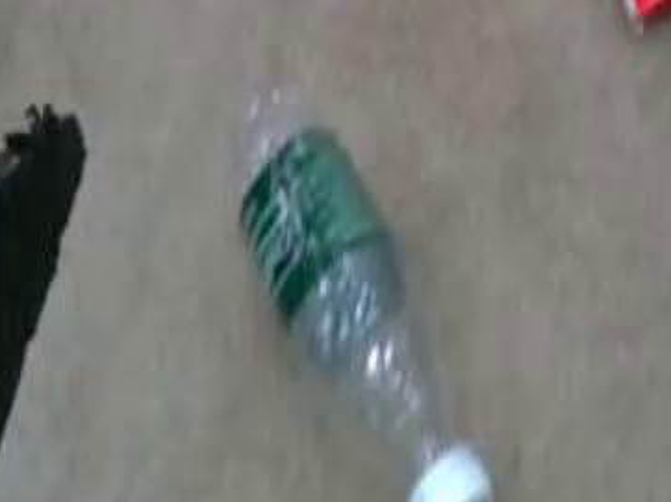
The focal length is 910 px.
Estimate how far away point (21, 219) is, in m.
0.109
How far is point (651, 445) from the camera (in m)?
0.380
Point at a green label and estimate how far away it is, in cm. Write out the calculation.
Location: (304, 210)
Edge pixels: (258, 174), (336, 258)
Apparent size = √((336 - 258)² + (258 - 174)²) = 115 px
Physical size ≈ 5.0 cm
Distance from the camera = focal length × physical size / apparent size = 910 × 5.0 / 115 = 39.6 cm
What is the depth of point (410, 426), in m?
0.391
